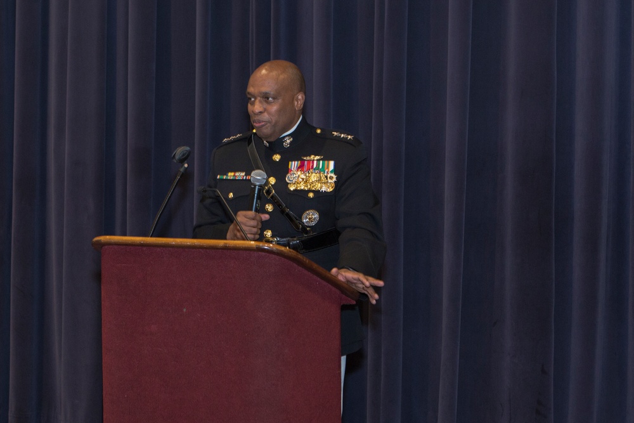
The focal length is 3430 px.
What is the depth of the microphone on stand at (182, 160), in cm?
992.8
